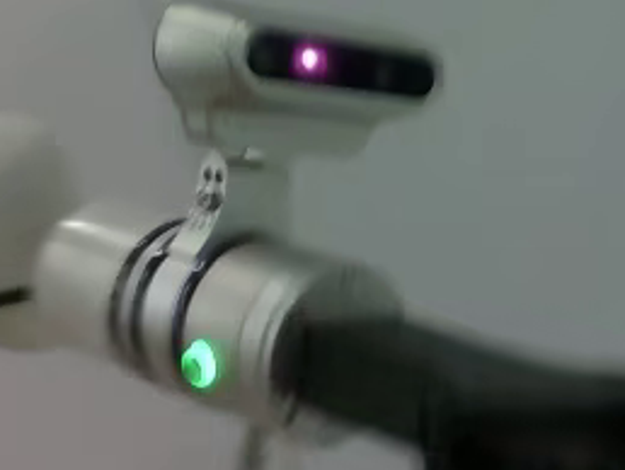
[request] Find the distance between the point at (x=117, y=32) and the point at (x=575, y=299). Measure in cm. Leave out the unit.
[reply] 29.2
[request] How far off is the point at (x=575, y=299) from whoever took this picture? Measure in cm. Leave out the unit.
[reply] 81.2
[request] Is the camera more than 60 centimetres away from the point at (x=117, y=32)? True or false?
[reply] true
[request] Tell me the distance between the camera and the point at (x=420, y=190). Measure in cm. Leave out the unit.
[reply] 81.5
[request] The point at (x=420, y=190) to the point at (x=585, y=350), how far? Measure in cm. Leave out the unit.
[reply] 12.8
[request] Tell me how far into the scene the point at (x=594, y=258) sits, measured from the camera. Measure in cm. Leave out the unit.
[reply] 81.3
